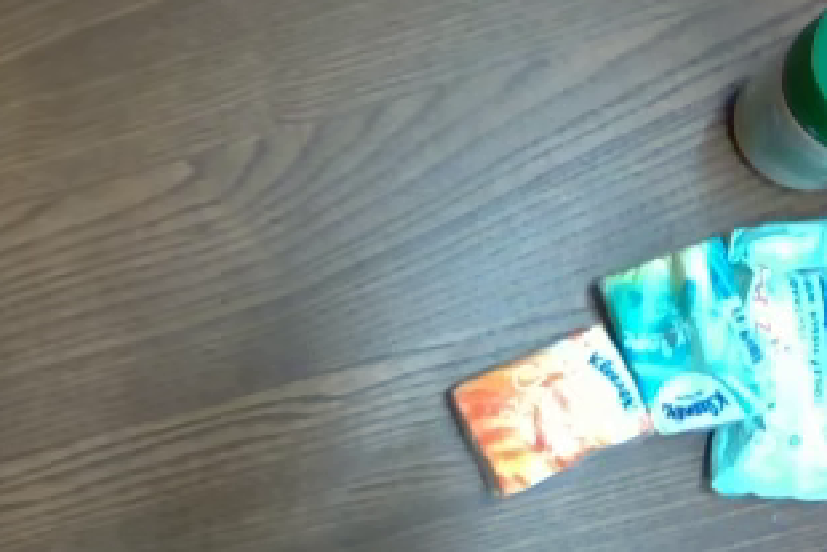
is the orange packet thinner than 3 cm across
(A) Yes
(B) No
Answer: (B)
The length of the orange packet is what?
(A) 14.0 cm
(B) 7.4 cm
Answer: (B)
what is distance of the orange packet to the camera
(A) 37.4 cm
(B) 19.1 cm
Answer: (A)
